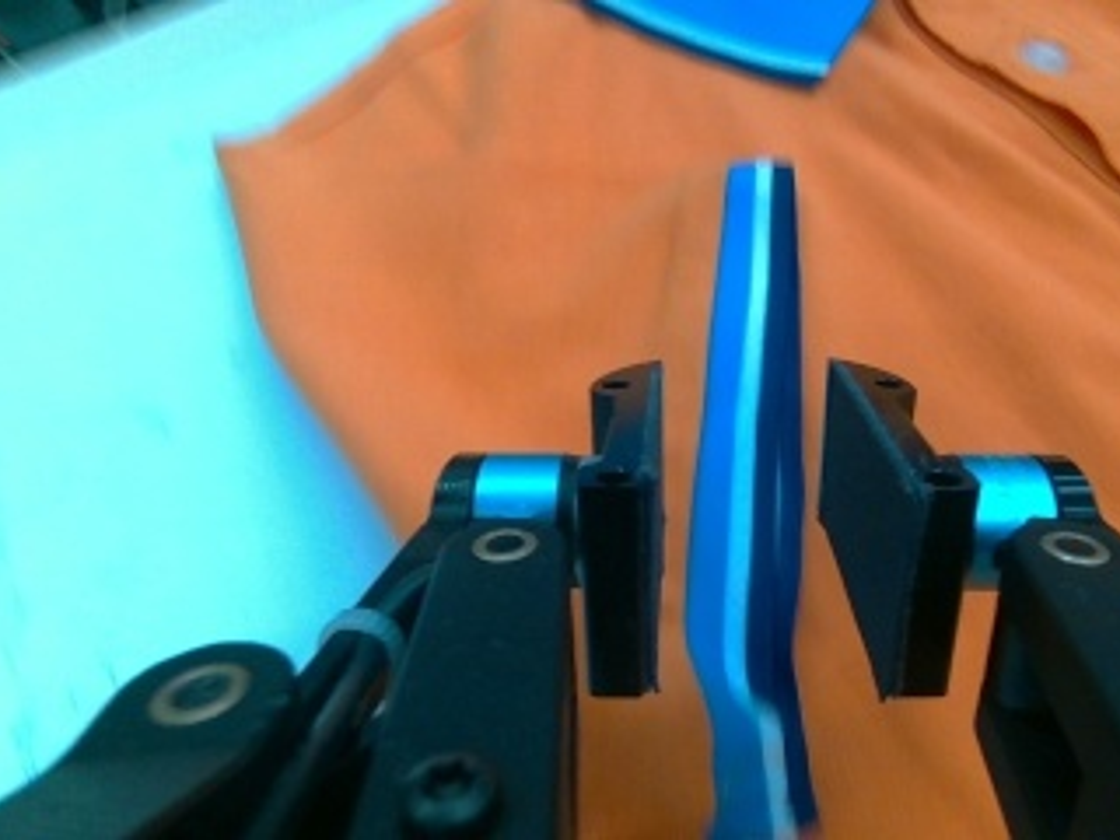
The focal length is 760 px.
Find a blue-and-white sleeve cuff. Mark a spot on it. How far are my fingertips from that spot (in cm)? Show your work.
Where the fingertips would meet: pixel (747, 433), depth ≈ 11.2 cm
Blue-and-white sleeve cuff: pixel (750, 351), depth ≈ 15.6 cm
Ahead = object depth - fingertip depth = 15.6 - 11.2 = 4.4 cm
Right of the fingertips ≈ 0.5 cm
Down from the fingertips ≈ -1.6 cm
Straight-line distance = √(ahead² + right² + down²) = √(4.4² + 0.5² + (-1.6)²) = 4.7 cm
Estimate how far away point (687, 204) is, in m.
0.181
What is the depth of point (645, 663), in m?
0.087
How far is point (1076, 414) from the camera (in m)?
0.148
